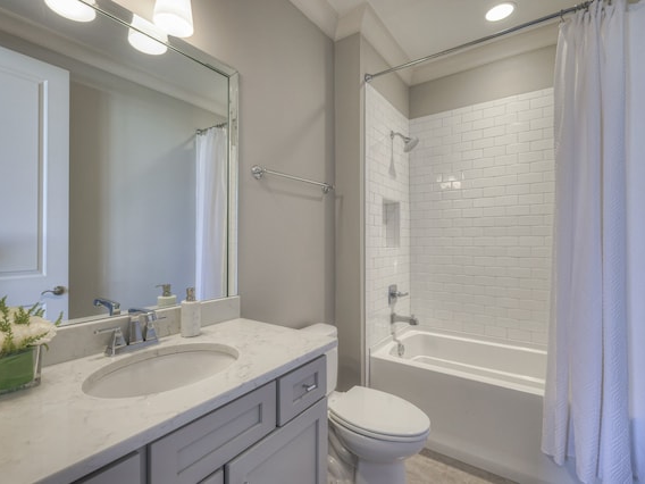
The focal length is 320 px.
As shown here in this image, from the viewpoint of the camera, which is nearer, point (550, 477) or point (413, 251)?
point (550, 477)

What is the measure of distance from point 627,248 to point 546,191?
3.45ft

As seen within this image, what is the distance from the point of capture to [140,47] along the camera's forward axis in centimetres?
117

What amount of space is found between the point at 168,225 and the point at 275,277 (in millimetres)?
628

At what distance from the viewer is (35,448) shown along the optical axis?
527mm

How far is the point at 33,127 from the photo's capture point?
0.93 meters

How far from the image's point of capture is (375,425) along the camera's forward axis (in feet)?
4.48

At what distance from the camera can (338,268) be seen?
7.07ft

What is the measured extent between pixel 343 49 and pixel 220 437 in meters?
2.27

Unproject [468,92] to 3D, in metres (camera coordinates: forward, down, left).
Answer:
(2.57, -1.20, -1.17)

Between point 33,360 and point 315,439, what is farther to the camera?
point 315,439

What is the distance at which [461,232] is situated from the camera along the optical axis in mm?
2588

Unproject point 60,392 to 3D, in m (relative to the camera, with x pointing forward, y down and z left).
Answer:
(0.73, 0.35, 0.60)

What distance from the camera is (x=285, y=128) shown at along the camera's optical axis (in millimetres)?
1774

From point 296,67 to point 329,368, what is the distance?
1.69 metres

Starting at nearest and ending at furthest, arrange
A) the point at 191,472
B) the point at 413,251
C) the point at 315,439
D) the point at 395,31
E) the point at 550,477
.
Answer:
the point at 191,472 < the point at 315,439 < the point at 550,477 < the point at 395,31 < the point at 413,251

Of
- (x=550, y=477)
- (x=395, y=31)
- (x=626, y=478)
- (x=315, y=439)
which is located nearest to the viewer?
(x=315, y=439)

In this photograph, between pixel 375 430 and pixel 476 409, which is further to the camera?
pixel 476 409

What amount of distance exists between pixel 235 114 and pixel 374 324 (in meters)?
1.57

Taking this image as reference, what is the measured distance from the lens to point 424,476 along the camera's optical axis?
173 centimetres

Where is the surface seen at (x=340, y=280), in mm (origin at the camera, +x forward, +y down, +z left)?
(2145, 255, -118)

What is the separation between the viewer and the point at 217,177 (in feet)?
4.72

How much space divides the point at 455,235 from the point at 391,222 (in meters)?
0.53
